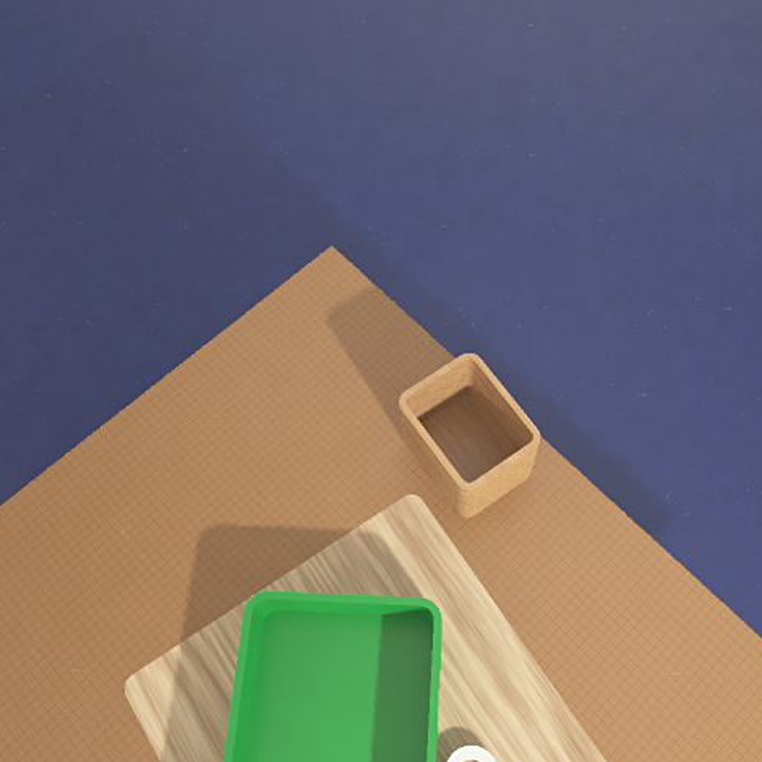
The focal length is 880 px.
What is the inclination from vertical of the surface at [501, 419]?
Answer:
around 1 deg
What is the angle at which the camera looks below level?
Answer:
around 65 deg
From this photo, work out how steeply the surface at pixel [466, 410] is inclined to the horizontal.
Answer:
around 0 deg
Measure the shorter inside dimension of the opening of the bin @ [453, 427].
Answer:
around 3.7 in
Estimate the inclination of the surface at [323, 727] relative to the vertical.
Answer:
around 90 deg
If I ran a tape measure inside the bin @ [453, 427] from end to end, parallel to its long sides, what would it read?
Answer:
around 4.9 in
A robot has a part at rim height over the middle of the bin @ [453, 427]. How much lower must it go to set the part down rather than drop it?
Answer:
around 4.1 in
